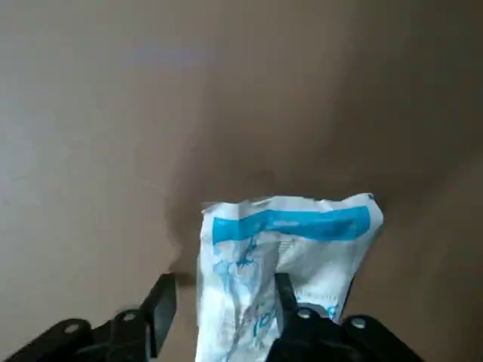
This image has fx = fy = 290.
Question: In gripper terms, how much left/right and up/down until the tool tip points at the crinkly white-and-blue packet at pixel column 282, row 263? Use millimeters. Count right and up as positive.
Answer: 28, 17

